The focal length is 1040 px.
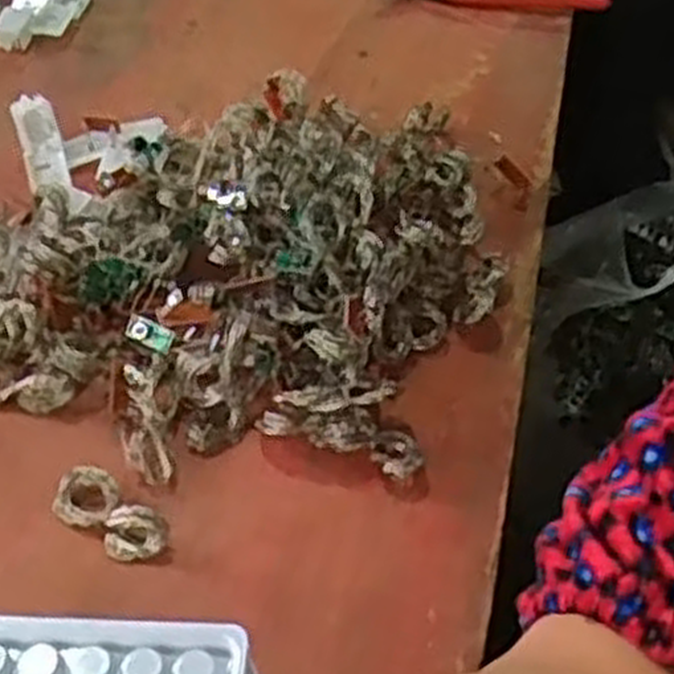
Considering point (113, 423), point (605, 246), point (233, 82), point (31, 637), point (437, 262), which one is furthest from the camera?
point (605, 246)

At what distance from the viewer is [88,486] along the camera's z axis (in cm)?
39.8

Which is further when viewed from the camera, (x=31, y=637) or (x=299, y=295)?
(x=299, y=295)

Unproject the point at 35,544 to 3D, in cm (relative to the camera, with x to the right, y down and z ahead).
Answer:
(-11.1, 7.6, 38.8)

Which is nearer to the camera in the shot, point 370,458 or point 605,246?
point 370,458

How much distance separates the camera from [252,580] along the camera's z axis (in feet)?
1.24

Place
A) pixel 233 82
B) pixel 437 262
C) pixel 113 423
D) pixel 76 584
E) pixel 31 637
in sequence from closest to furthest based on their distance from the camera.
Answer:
pixel 31 637 → pixel 76 584 → pixel 113 423 → pixel 437 262 → pixel 233 82

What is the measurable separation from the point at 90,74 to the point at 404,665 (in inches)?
14.21

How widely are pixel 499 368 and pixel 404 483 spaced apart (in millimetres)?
76

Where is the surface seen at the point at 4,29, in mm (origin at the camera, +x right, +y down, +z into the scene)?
(-186, -172, 580)

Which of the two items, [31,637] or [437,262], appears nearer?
[31,637]

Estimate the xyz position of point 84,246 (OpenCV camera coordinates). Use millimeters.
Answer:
(-110, -39, 454)

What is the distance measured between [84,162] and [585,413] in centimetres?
56.4

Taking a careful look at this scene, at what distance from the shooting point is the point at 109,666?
326 millimetres

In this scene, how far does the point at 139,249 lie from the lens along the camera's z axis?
455 mm

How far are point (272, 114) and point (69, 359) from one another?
15.4cm

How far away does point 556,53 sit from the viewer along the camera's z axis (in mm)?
624

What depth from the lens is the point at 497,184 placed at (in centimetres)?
52.5

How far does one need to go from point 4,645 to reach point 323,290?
0.18 metres

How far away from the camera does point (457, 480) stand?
414 mm

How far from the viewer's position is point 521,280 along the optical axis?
488mm

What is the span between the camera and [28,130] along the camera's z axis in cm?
52.9

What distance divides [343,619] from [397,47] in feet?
1.22
